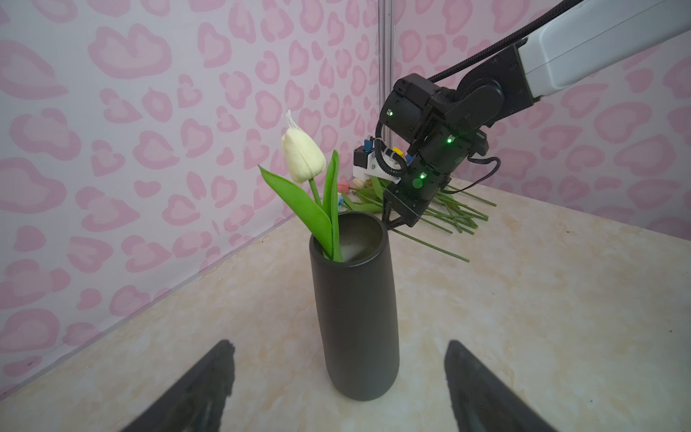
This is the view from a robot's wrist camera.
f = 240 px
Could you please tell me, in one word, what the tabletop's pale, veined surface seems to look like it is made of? Marble
Compare the depth of the spot at <122, 99> and the dark cylindrical vase at <355, 310>. Which is farther? The spot at <122, 99>.
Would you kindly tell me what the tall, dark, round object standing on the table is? It is a dark cylindrical vase.
For this image, determine the depth of the spot at <313, 339>. Spell it out. Fourteen inches.
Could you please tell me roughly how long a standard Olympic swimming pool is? 50 metres
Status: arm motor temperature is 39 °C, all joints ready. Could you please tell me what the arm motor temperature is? The arm motor temperature is 39 °C.
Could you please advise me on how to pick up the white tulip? Please grip it gently by the stem so that the petals and leaves aren't damaged.
